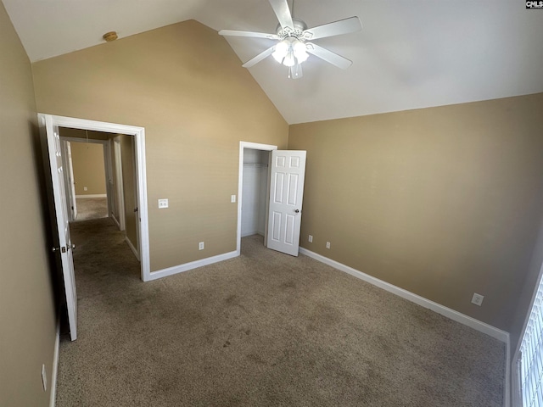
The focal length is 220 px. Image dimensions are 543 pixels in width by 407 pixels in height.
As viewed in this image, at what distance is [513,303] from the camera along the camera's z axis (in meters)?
2.35

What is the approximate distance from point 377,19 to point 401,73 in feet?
2.19

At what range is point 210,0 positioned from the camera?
7.99ft

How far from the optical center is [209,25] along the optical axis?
3027mm

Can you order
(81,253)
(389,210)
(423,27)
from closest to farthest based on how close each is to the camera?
1. (423,27)
2. (389,210)
3. (81,253)

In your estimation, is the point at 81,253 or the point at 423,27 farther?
the point at 81,253

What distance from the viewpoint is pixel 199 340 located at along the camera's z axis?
7.16 ft

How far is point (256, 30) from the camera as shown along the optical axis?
270 centimetres

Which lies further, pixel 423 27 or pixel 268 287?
pixel 268 287

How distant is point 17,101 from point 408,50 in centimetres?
317

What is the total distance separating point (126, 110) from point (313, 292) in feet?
10.8

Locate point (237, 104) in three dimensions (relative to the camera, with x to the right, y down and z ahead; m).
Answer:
(-0.53, -1.57, 3.57)

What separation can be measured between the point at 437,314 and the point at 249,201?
3791mm

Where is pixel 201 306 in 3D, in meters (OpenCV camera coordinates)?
(-0.83, 1.23, 2.67)

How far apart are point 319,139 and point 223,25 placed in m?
2.14

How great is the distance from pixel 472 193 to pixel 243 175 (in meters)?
3.79

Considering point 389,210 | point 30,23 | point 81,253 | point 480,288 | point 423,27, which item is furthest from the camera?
point 81,253

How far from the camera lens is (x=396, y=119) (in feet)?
9.84

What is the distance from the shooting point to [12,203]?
3.87ft

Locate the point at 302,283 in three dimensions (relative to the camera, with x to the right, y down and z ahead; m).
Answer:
(0.46, 1.18, 3.31)

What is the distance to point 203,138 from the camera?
130 inches

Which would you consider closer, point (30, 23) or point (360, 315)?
point (30, 23)

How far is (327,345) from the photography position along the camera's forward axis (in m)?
2.21
